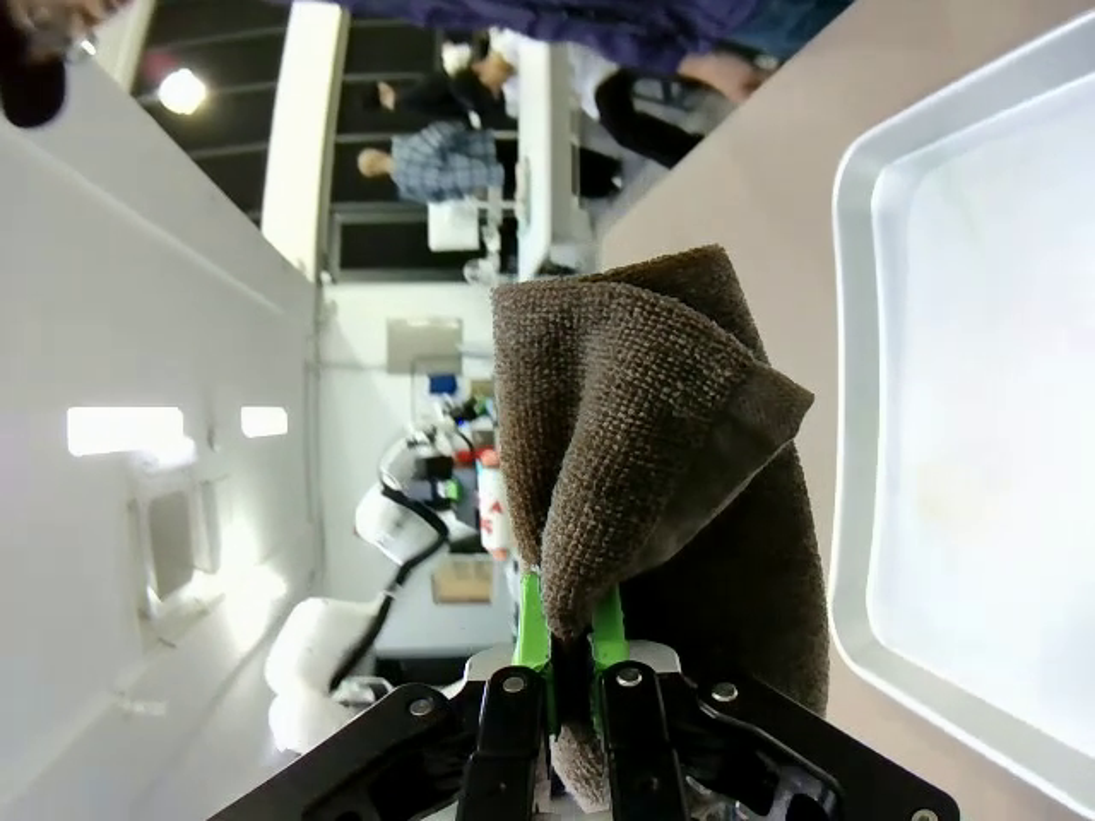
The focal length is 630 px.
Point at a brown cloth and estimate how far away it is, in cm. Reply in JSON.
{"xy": [652, 418], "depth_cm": 11.6}
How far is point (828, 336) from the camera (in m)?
0.45
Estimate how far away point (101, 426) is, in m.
2.14
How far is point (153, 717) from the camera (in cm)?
221.1
